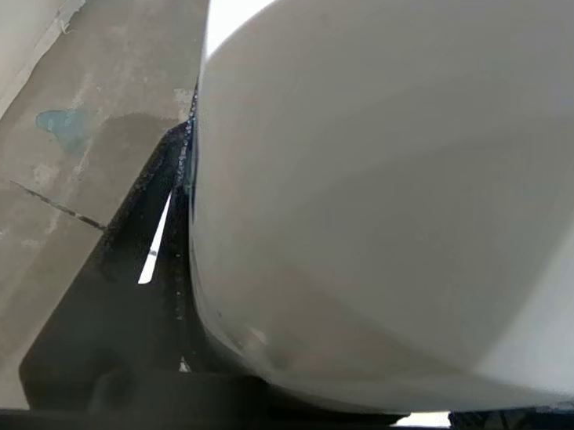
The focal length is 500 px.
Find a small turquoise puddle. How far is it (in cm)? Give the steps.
Location: (62, 122)
Edge pixels: (44, 130), (84, 130)
Apparent size = 84 − 44 = 40 px
Real size ≈ 2.0 cm
Distance = focal length × real size ÷ apparent size = 500 × 2.0 ÷ 40 = 25.0 cm
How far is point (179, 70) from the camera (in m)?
0.28
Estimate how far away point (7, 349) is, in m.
0.23
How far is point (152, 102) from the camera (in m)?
0.28
